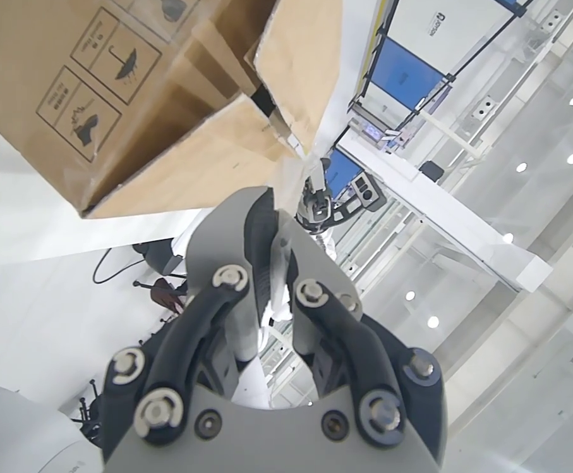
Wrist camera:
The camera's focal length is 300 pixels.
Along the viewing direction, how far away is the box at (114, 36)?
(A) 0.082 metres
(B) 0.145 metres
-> B
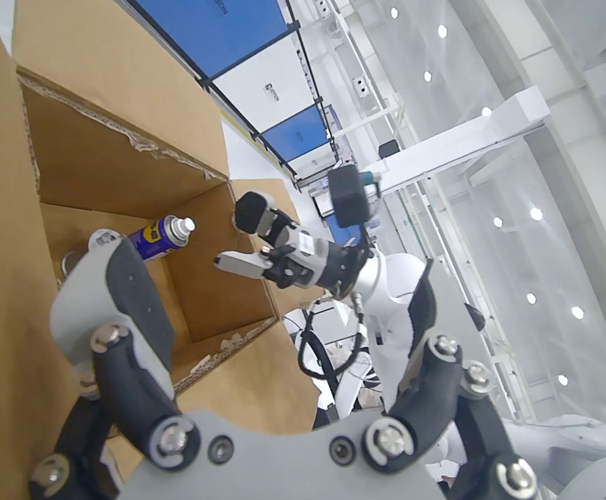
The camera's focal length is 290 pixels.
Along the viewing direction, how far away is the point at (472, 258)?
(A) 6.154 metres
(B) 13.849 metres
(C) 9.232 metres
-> A
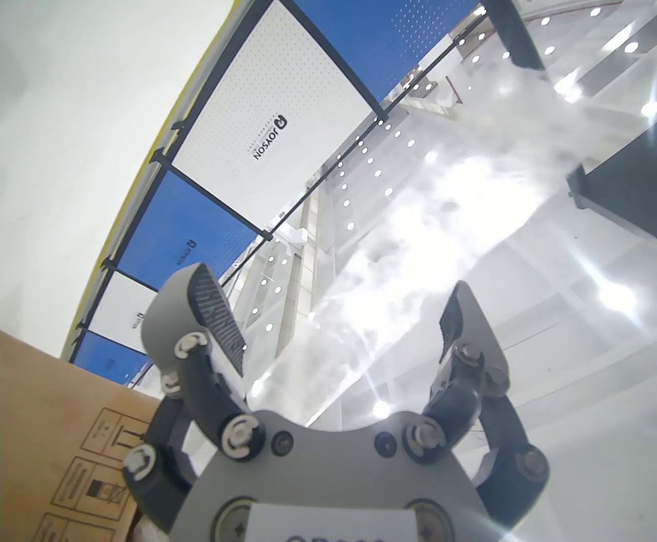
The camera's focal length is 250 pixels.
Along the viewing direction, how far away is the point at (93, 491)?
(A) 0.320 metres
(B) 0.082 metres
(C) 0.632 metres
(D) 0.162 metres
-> D
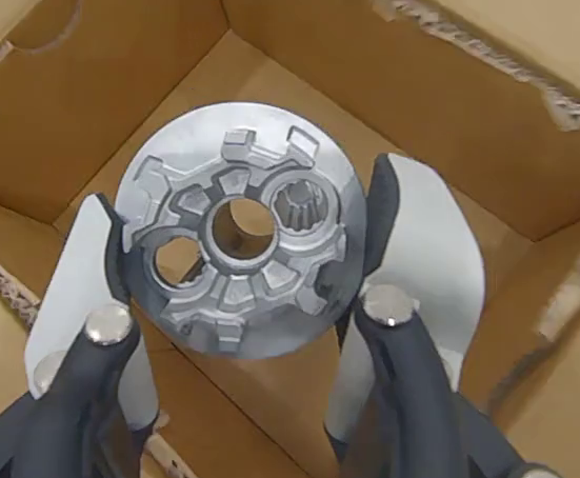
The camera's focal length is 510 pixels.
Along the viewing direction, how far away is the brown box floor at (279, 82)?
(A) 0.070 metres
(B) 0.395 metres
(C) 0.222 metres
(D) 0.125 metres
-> B
